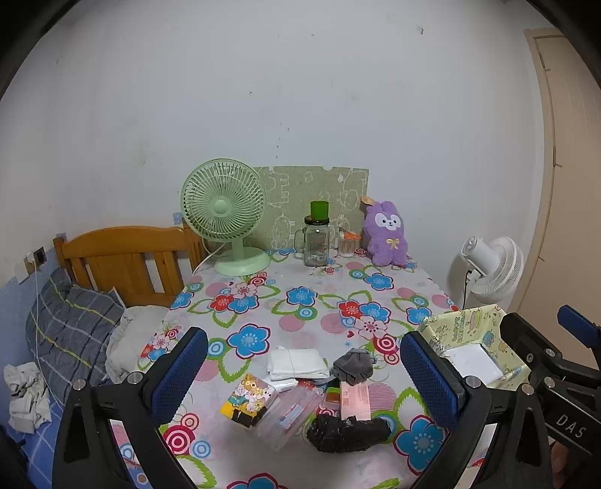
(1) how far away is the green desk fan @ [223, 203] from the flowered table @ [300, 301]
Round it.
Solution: It's about 29 cm.
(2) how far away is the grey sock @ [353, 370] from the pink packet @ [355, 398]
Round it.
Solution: It's about 4 cm.
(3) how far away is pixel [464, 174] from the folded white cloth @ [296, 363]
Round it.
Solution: It's about 92 cm.
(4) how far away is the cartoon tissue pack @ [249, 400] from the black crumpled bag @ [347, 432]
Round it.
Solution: It's about 14 cm.
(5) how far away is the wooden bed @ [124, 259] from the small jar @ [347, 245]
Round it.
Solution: It's about 89 cm.
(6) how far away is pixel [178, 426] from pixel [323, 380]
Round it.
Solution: It's about 24 cm.
